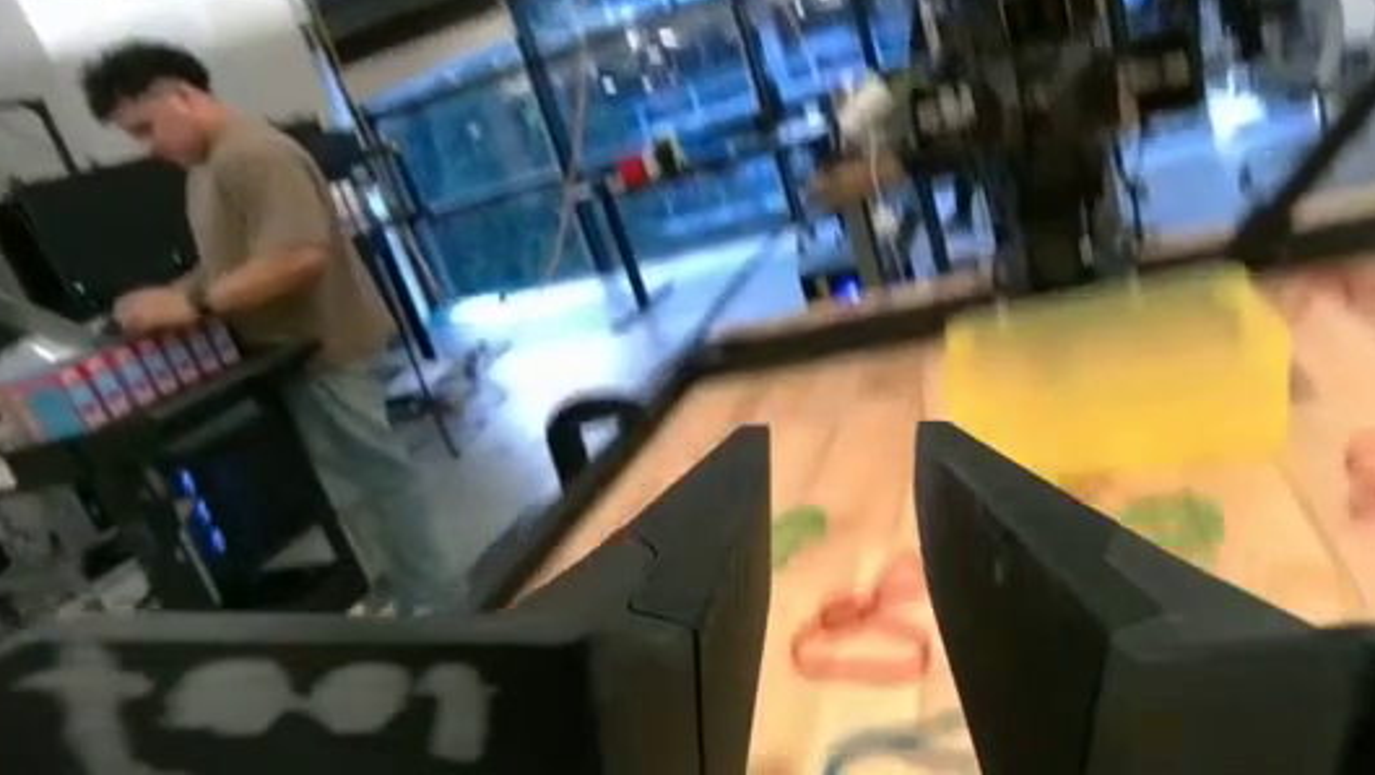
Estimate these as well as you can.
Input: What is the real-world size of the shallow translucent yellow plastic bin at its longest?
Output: 0.206 metres
